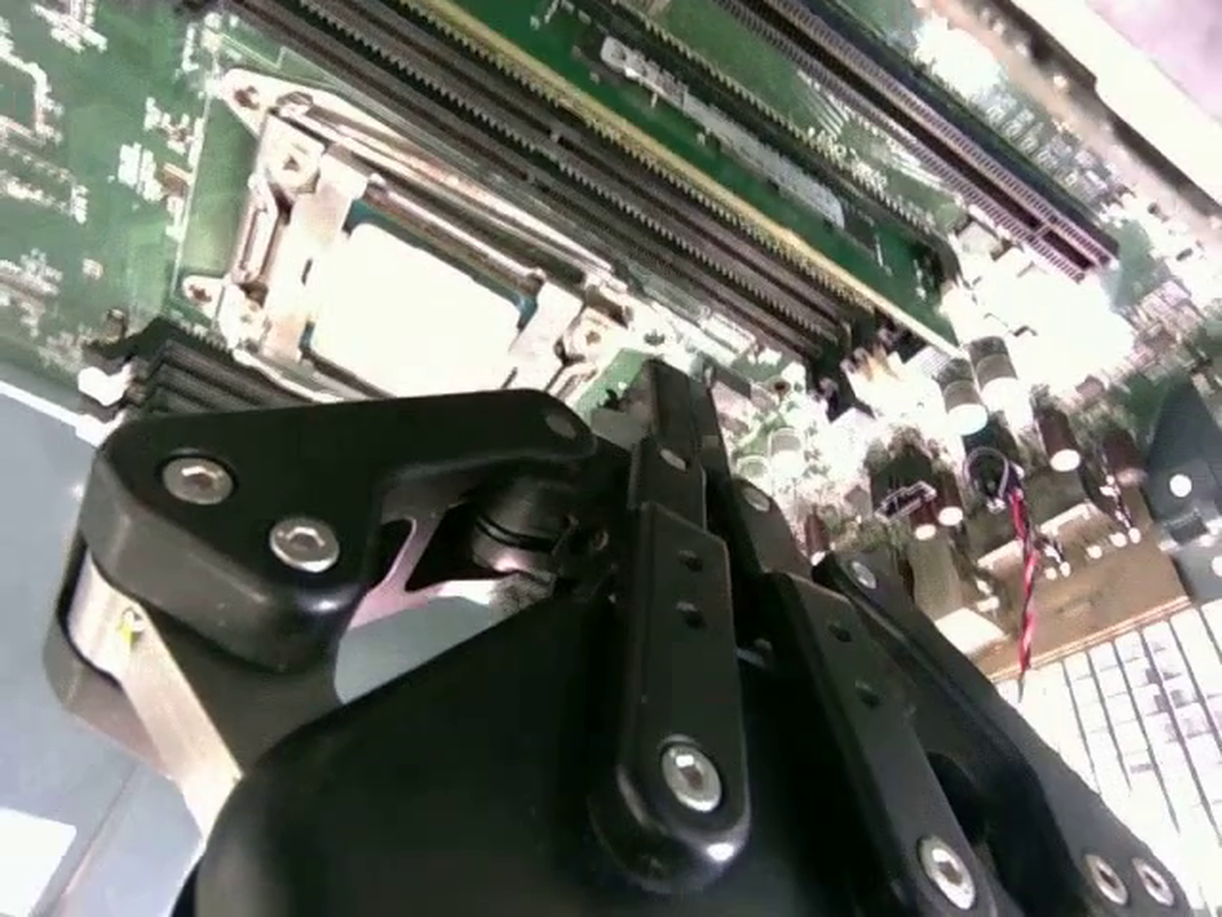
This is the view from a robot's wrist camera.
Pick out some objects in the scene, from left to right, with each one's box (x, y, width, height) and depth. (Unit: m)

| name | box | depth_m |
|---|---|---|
| green circuit board | [0, 0, 1216, 397] | 0.162 |
| black memory slot | [235, 0, 624, 359] | 0.148 |
| green RAM module | [401, 0, 552, 350] | 0.106 |
| black memory slot | [716, 0, 401, 279] | 0.114 |
| cylindrical capacitor | [737, 455, 34, 36] | 0.197 |
| cylindrical capacitor | [769, 426, 37, 55] | 0.182 |
| cylindrical capacitor | [804, 508, 27, 57] | 0.205 |
| cylindrical capacitor | [909, 502, 29, 41] | 0.187 |
| cylindrical capacitor | [936, 468, 28, 59] | 0.184 |
| cylindrical capacitor | [939, 359, 48, 78] | 0.163 |
| cylindrical capacitor | [968, 336, 57, 75] | 0.158 |
| cylindrical capacitor | [1035, 405, 46, 67] | 0.166 |
| cylindrical capacitor | [1100, 426, 46, 61] | 0.168 |

